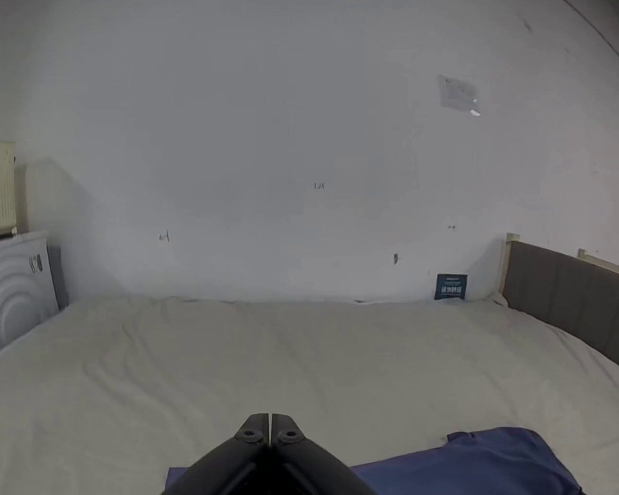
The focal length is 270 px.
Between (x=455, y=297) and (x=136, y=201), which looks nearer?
(x=136, y=201)

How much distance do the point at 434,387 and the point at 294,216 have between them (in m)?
0.78

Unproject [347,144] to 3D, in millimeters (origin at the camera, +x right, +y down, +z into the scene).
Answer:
(158, -414, 1063)

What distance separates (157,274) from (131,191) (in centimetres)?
38.5

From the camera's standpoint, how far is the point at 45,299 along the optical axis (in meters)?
0.82

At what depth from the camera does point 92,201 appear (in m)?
0.98

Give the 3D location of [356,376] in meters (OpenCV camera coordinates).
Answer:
(0.111, 0.282, 0.561)

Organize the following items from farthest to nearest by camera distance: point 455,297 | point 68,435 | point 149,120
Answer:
point 455,297
point 149,120
point 68,435

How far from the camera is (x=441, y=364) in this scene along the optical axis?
0.61m

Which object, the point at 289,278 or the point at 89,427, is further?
the point at 289,278

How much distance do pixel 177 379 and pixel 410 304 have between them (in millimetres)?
902

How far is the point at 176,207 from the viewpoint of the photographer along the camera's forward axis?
1.03 metres

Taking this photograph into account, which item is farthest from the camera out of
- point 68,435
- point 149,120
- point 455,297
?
point 455,297

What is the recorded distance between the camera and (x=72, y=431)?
274 millimetres

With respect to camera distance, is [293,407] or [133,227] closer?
[293,407]

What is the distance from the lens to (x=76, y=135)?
0.92m

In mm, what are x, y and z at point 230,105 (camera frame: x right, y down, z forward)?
(-297, -584, 996)

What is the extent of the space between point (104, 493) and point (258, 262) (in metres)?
0.94

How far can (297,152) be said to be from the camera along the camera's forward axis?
1049mm

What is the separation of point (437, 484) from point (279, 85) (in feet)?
4.16

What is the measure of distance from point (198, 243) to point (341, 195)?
0.61 meters

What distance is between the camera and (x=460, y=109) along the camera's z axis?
1.08 m

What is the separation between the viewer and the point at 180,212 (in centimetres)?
103.2
